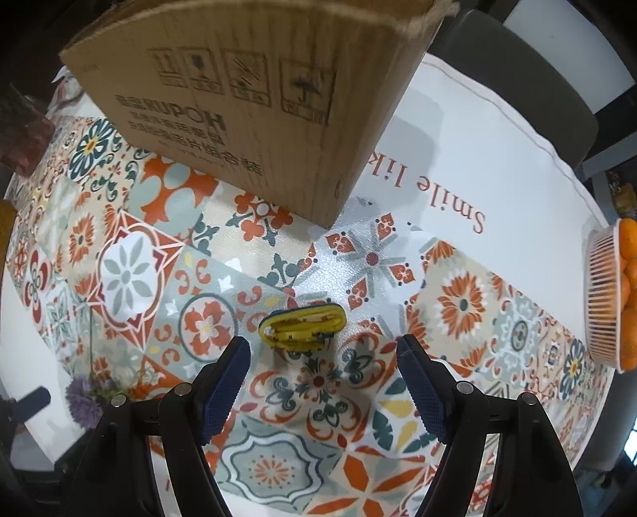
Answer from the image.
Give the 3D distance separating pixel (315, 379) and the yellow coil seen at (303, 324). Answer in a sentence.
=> Pixel (315, 379) and the yellow coil seen at (303, 324) sit about 5.2 centimetres from each other.
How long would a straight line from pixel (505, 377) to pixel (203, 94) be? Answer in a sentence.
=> A string stretched from pixel (505, 377) to pixel (203, 94) would measure 31.4 centimetres.
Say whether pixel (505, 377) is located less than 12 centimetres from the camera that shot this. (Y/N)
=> N.
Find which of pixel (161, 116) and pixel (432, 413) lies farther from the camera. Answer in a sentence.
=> Checking pixel (161, 116) against pixel (432, 413), the farther from the camera turns out to be pixel (161, 116).
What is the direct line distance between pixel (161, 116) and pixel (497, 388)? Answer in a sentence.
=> Pixel (161, 116) and pixel (497, 388) sit about 35.0 centimetres from each other.
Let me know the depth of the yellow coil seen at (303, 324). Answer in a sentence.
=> The estimated depth of the yellow coil seen at (303, 324) from the camera is 14.7 centimetres.
